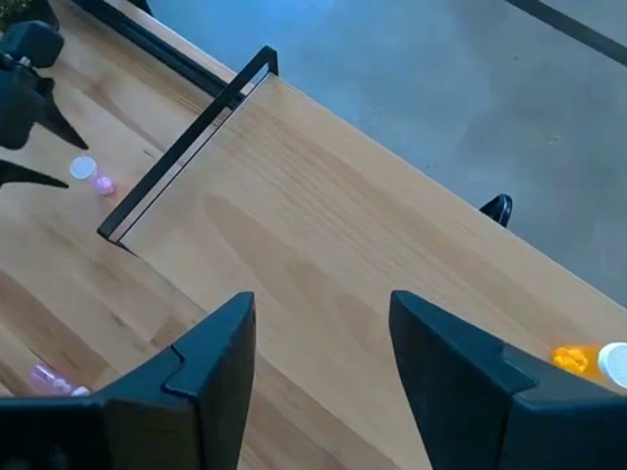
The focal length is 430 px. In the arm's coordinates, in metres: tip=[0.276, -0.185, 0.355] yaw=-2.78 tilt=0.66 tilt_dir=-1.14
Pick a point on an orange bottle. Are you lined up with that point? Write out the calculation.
Orange bottle: pixel (594, 359)
Spot straight below the gripper: (321, 345)
Gap right in the image ≈ 0.175 m
Gap up in the image ≈ -0.012 m
Image right, in the arm's axes = (cos(yaw), sin(yaw)) = (cos(-2.78), sin(-2.78)) = (-0.935, -0.354)
Image up, in the arm's axes = (-sin(yaw), cos(yaw)) = (0.354, -0.935)
Move = gap right * image right + gap up * image up = 0.175 * (-0.935, -0.354) + (-0.012) * (0.354, -0.935) = (-0.168, -0.051) m
Goal = tip + move = (0.276, -0.185) + (-0.168, -0.051) = (0.108, -0.236) m
Length of the move = sqrt((-0.168)^2 + (-0.051)^2) = 0.176 m
Lined up (within 0.02 m)? 0.176 >= 0.02, so no
